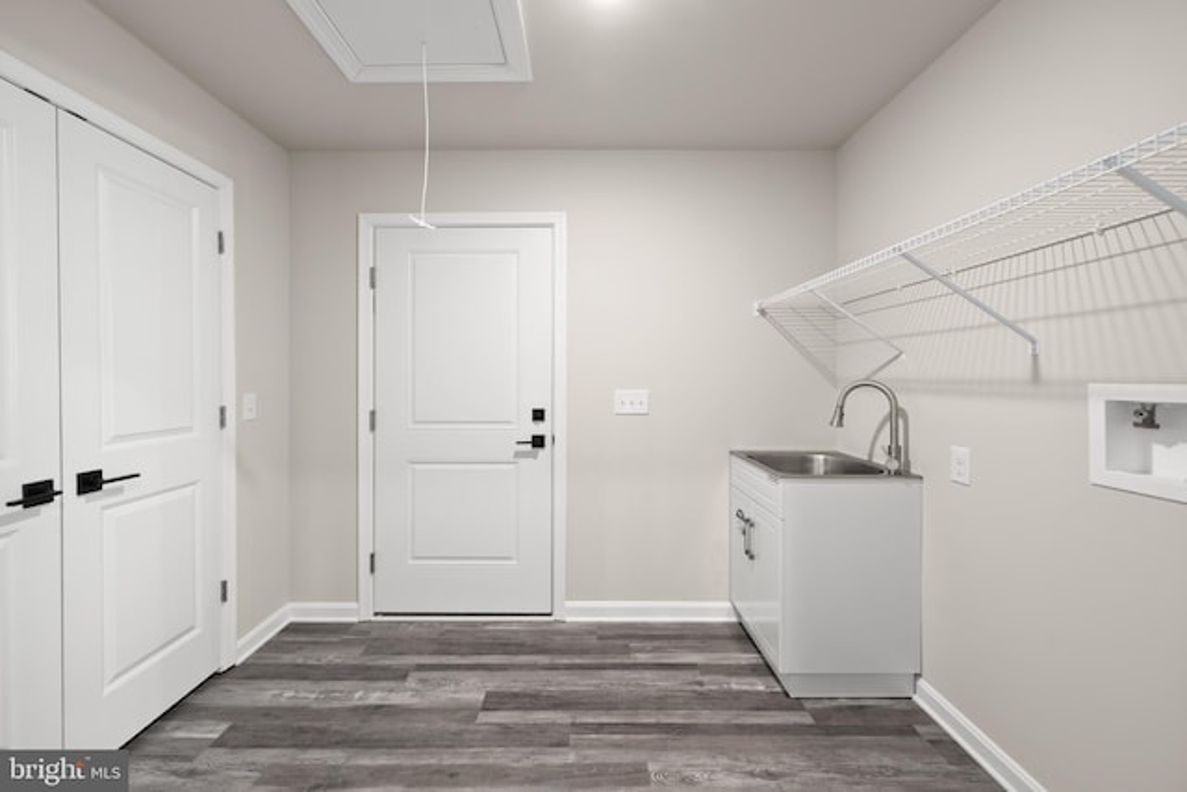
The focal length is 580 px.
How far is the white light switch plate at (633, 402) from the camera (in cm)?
314.5
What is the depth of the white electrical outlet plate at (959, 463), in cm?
211.1
